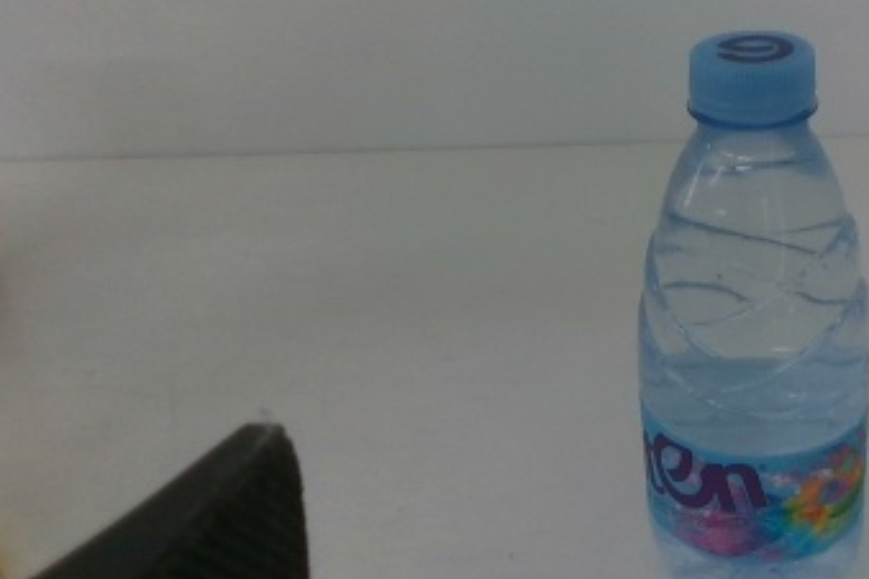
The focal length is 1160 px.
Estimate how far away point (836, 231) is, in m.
0.298
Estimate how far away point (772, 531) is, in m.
0.315
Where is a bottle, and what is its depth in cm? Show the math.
Pixel: (757, 293)
Edge pixels: (639, 321), (865, 321)
Size in the image = 865 - 639 = 226 px
Real size ≈ 6.0 cm
Distance = focal length * real size / size in the image = 1160 * 6.0 / 226 = 30.8 cm
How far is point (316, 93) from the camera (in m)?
0.638
